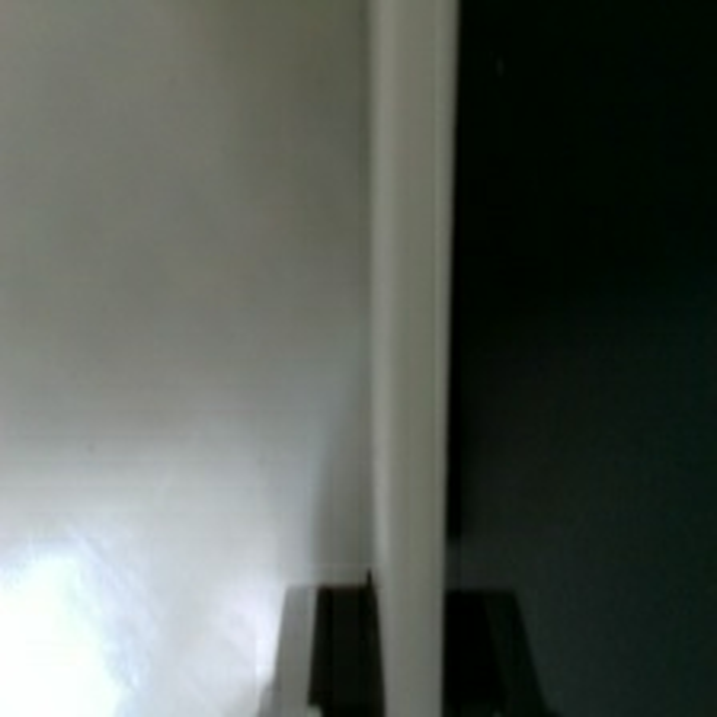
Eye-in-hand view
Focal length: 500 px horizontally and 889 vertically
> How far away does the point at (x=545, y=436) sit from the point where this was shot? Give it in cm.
~11.5 centimeters
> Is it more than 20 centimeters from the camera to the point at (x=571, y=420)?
Nope
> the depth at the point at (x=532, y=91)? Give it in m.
~0.102 meters
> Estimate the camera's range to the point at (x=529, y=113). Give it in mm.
~102 millimeters
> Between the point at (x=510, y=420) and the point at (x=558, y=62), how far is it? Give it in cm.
~4.3 centimeters
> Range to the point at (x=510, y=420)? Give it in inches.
~4.5 inches
